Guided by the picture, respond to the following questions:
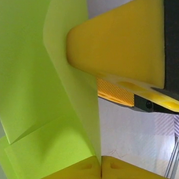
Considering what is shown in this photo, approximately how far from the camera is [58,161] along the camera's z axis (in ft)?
0.291

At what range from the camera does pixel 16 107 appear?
0.083 m

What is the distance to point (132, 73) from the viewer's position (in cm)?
6.7

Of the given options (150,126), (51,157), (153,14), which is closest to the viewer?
(153,14)

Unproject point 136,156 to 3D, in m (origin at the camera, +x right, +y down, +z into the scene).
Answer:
(0.062, 0.089, 0.255)

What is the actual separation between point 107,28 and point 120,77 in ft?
0.060

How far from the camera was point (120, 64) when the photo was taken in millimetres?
69

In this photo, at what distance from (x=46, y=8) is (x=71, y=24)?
0.039 ft

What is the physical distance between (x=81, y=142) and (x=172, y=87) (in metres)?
0.046

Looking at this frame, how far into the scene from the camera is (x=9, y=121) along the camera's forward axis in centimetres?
8.5

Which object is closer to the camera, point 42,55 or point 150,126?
point 42,55

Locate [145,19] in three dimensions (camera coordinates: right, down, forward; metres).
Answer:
(0.019, -0.024, 0.066)

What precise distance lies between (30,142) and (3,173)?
2.2 centimetres

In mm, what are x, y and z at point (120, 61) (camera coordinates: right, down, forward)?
(11, -10, 69)

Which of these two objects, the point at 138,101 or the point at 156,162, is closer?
the point at 138,101

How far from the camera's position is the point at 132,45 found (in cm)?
6.7

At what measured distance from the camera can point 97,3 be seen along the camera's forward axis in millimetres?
173

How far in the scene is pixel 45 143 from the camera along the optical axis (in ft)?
0.284

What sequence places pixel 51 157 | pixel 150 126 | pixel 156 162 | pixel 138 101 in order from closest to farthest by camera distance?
pixel 51 157
pixel 138 101
pixel 150 126
pixel 156 162

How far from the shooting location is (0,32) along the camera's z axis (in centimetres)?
7.7

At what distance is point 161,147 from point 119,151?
224mm

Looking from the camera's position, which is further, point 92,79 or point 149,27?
point 92,79
